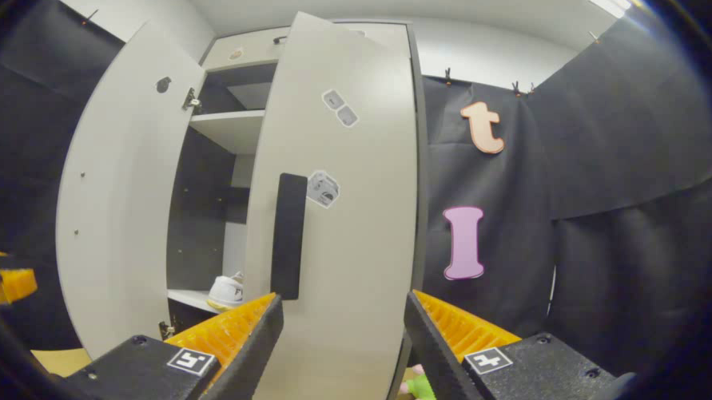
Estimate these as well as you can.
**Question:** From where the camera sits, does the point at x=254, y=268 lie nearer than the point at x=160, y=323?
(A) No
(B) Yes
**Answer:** (B) Yes

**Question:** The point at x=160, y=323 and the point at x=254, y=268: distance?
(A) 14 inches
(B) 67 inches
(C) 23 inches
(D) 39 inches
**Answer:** (A) 14 inches

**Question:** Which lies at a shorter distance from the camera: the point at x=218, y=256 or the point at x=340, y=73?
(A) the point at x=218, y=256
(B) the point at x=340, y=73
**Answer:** (B) the point at x=340, y=73

